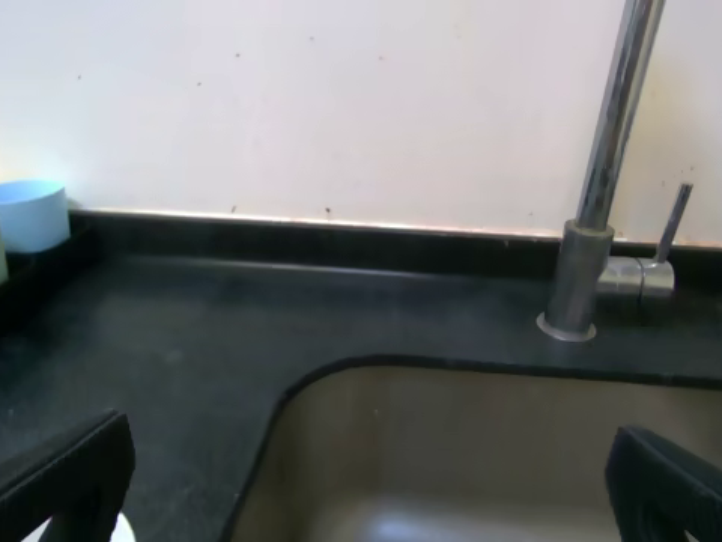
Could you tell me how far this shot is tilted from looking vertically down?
62°
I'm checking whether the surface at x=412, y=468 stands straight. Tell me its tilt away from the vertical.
4°
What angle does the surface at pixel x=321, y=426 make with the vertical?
14°
